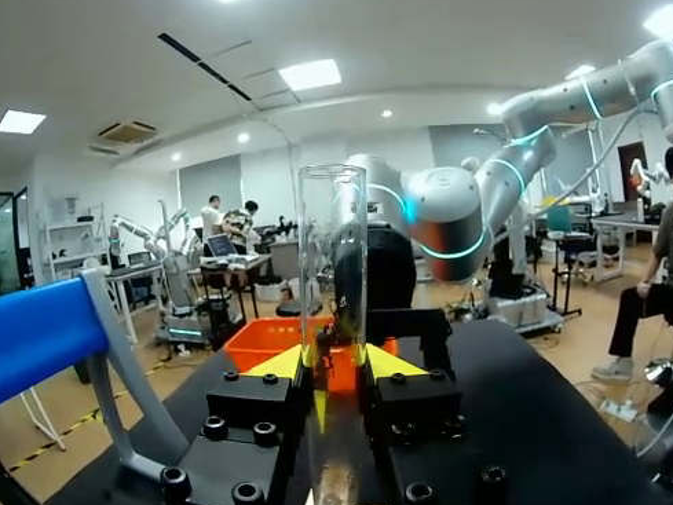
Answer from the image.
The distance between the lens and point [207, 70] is 7 ft.
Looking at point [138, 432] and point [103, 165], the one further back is point [103, 165].
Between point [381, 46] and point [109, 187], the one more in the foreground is point [381, 46].
